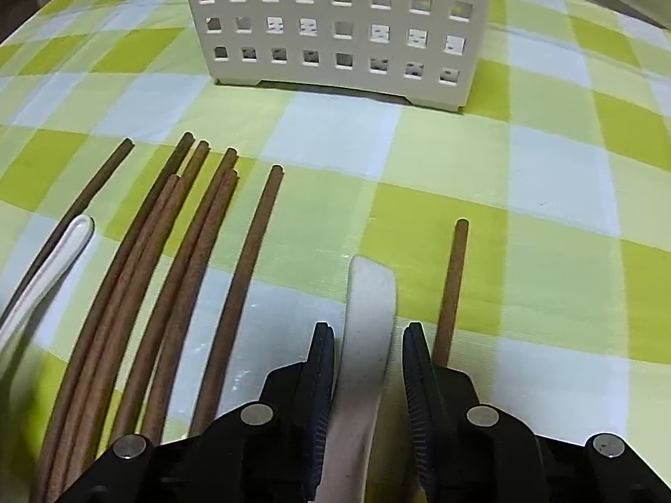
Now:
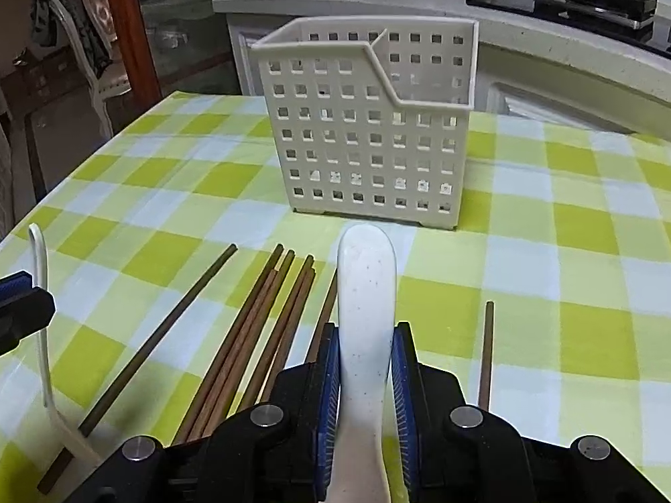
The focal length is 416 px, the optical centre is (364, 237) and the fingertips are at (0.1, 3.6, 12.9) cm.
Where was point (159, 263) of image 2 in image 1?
[32, 176]
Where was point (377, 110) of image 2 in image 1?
out of view
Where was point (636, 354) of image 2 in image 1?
out of view
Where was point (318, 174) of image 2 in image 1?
[248, 22]
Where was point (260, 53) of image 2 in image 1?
out of view
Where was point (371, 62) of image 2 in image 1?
out of view
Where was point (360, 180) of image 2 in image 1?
[314, 28]
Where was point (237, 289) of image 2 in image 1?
[121, 209]
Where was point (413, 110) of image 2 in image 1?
out of view
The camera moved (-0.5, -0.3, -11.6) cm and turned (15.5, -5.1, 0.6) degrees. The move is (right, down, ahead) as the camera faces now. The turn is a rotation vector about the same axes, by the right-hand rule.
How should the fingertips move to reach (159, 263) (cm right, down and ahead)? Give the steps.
Same point in image 1: (32, 176)
Lens distortion: too large to triangulate
Depth ≈ 31.8 cm
Right of the camera ≈ -17.2 cm
Down from the camera ≈ 2.2 cm
Offset = (right, down, depth) - fingertips = (-17.2, 2.2, 31.8) - (0.1, 3.6, 12.9) = (-17.3, -1.4, 18.9) cm
Between the fingers? no
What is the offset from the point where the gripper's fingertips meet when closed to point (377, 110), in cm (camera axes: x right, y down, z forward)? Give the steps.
Same point in image 1: out of view, so can't triangulate
Depth ≈ 27.1 cm
Right of the camera ≈ 0.9 cm
Down from the camera ≈ -8.5 cm
Offset = (right, down, depth) - fingertips = (0.9, -8.5, 27.1) - (0.1, 3.6, 12.9) = (0.8, -12.1, 14.2) cm
Between the fingers? no
